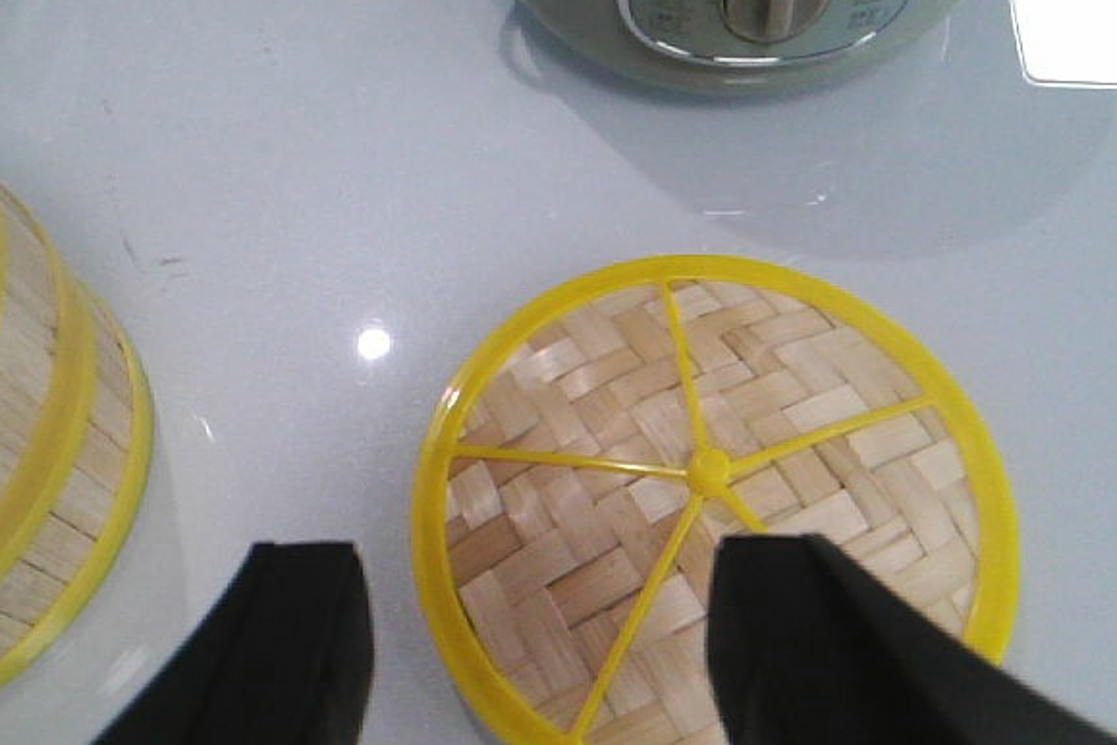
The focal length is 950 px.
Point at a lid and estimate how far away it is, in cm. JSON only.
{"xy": [672, 404], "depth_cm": 35.9}
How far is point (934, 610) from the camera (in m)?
0.33
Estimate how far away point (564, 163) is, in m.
0.46
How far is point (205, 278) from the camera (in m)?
0.44
